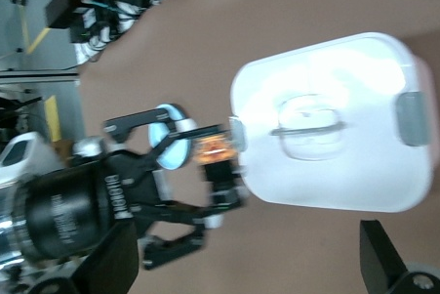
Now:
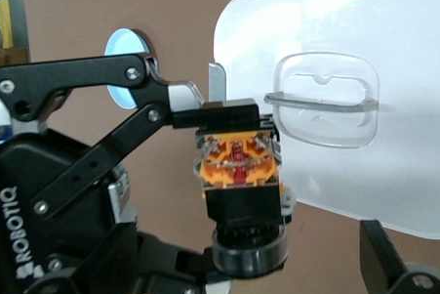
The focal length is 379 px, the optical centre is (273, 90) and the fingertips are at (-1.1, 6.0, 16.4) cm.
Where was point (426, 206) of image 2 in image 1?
[385, 189]
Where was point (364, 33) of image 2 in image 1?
[328, 78]
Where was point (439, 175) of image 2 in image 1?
[389, 164]
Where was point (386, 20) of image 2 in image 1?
[339, 67]
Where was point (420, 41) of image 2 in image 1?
[361, 77]
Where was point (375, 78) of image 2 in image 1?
[340, 107]
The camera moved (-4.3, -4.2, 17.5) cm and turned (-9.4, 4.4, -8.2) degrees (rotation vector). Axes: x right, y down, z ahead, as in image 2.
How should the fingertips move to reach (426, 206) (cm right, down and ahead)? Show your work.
Same point in image 1: (385, 189)
Lens distortion: small
Without the rotation = (385, 189) rotated by (9.4, -4.4, 8.2) degrees = (341, 136)
Disparity in x = 341 - 426 = -85 px
Pixels from centre = 341 - 273 = 68 px
Depth = (focal length * move right - pixels from centre * move ahead) / disparity = (379 * (-4.3) - 68 * 17.5) / (-85) = (-1629.7 - 1190) / (-85) = -2819.7 / (-85) = 33.2 cm
Right of the camera: about 13.5 cm
Down from the camera: about 10.3 cm
From the fingertips = (right, down, depth) - fingertips = (13.5, 10.3, 33.2) - (-1.1, 6.0, 16.4) = (14.6, 4.3, 16.8) cm
Between the fingers? no
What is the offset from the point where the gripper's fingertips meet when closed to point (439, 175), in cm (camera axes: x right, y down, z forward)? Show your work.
Same point in image 1: (389, 164)
Lens distortion: small
Without the rotation = (389, 164) rotated by (9.4, -4.4, 8.2) degrees = (349, 113)
Disparity in x = 349 - 439 = -90 px
Pixels from centre = 349 - 273 = 76 px
Depth = (focal length * move right - pixels from centre * move ahead) / disparity = (379 * (-4.3) - 76 * 17.5) / (-90) = (-1629.7 - 1330) / (-90) = -2959.7 / (-90) = 32.9 cm
Right of the camera = (x - centre x) * depth / focal length = (439 - 273) * 32.9 / 379 = 14.4 cm
Down from the camera = (y - centre y) * depth / focal length = (175 - 90) * 32.9 / 379 = 7.4 cm
From the fingertips = (right, down, depth) - fingertips = (14.4, 7.4, 32.9) - (-1.1, 6.0, 16.4) = (15.5, 1.4, 16.5) cm
Between the fingers? no
